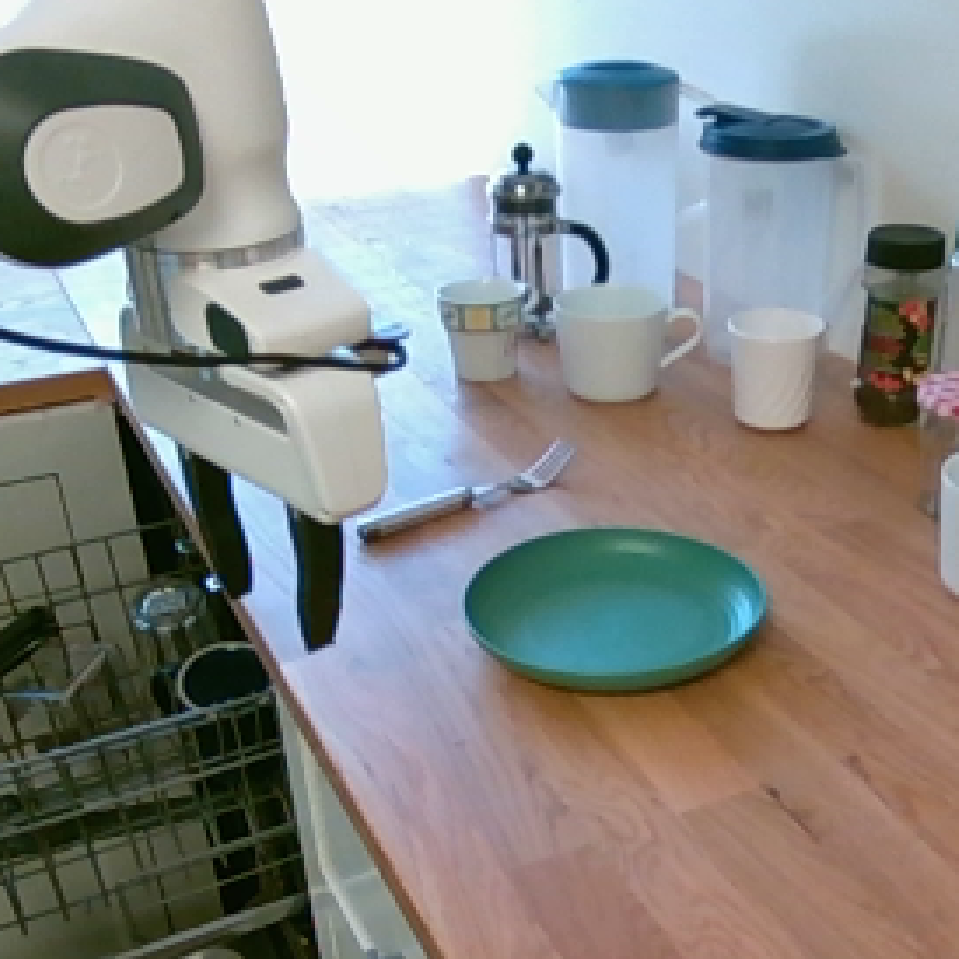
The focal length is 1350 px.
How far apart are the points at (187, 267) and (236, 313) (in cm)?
3.7
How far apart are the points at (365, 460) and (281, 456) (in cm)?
4.4
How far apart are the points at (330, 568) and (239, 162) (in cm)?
20.8
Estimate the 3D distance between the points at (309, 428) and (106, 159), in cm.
14.0
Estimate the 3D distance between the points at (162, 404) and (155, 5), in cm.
22.6
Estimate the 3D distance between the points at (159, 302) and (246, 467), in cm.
9.2
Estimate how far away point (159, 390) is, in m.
0.741
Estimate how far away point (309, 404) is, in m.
0.635
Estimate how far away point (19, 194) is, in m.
0.541
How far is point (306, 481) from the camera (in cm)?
66.1
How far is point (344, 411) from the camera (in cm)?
64.7
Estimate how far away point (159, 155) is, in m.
0.573
